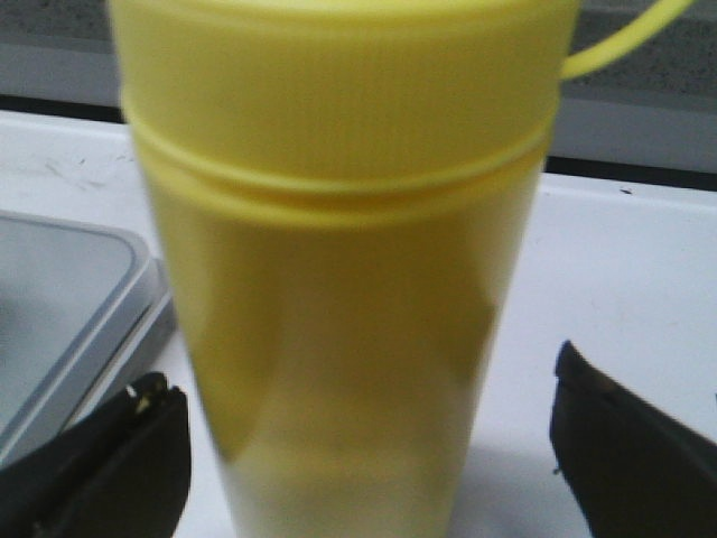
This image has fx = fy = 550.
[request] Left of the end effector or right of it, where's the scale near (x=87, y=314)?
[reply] Left for the scale near (x=87, y=314).
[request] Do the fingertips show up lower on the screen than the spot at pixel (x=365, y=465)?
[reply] No.
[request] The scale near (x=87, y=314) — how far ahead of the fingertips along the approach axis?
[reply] Still 7.6 centimeters.
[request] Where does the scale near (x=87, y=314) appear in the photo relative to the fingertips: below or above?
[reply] In the photo, the scale near (x=87, y=314) is above the fingertips.
